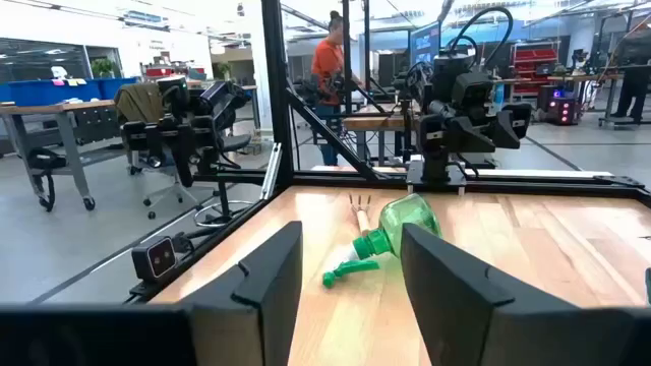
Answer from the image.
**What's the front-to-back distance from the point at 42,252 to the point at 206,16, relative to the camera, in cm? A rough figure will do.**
315 centimetres.

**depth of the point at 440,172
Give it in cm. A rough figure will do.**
73 centimetres.

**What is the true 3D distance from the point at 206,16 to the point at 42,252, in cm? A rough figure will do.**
459 centimetres.

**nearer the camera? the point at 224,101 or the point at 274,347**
The point at 274,347.

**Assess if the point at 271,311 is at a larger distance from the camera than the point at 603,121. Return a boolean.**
False

